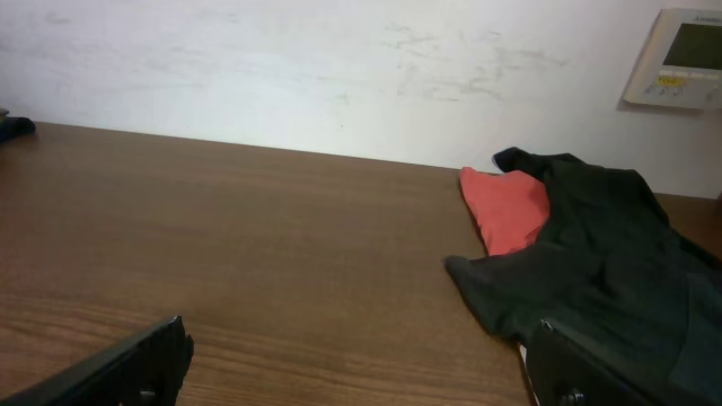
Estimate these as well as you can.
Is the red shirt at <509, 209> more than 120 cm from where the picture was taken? no
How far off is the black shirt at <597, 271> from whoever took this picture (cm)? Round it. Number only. 38
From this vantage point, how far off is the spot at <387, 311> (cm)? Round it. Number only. 33
